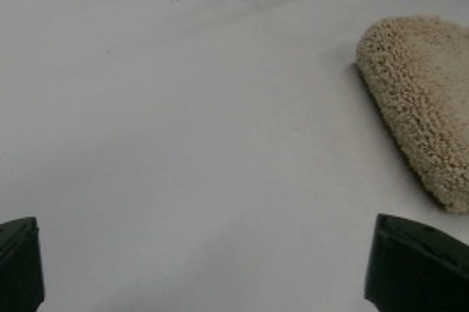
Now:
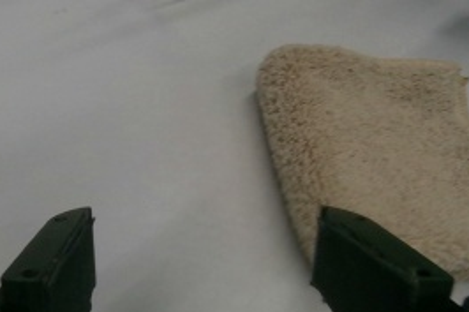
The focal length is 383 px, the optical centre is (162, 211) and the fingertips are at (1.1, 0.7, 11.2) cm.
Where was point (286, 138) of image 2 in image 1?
[399, 91]
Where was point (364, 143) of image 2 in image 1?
out of view
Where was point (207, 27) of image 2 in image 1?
[300, 13]
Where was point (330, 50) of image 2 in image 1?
[430, 19]
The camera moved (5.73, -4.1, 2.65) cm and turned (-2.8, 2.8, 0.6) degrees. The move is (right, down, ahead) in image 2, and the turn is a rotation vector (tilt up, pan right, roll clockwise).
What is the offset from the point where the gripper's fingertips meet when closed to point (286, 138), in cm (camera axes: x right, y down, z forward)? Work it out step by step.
Same point in image 1: (399, 91)
Lens distortion: small
Without the rotation = (399, 91) rotated by (2.8, -2.8, -0.6) degrees = (376, 71)
Parallax in x = 376 − 286 = 90 px
Pixels from centre = 376 − 162 = 214 px
Depth = (focal length × move right − pixels from centre × move ahead) ÷ parallax = (383 × 5.73 − 214 × 2.65) ÷ 90 = (2194.59 − 567.1) ÷ 90 = 1627.49 ÷ 90 = 18.1 cm
Right of the camera = (x − centre x) × depth ÷ focal length = (286 − 162) × 18.1 ÷ 383 = 5.9 cm
Down from the camera = (y − centre y) × depth ÷ focal length = (138 − 211) × 18.1 ÷ 383 = -3.4 cm
From the fingertips = (right, down, depth) − fingertips = (5.9, -3.4, 18.1) − (1.1, 0.7, 11.2) = (4.8, -4.1, 6.9) cm
Between the fingers? no
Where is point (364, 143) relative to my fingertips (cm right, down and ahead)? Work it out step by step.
Same point in image 1: out of view, so can't triangulate
Depth ≈ 17.5 cm
Right of the camera = (x − centre x) × depth ÷ focal length = (364 − 162) × 17.5 ÷ 383 = 9.2 cm
Down from the camera = (y − centre y) × depth ÷ focal length = (143 − 211) × 17.5 ÷ 383 = -3.1 cm
From the fingertips = (right, down, depth) − fingertips = (9.2, -3.1, 17.5) − (1.1, 0.7, 11.2) = (8.1, -3.8, 6.3) cm
Between the fingers? no
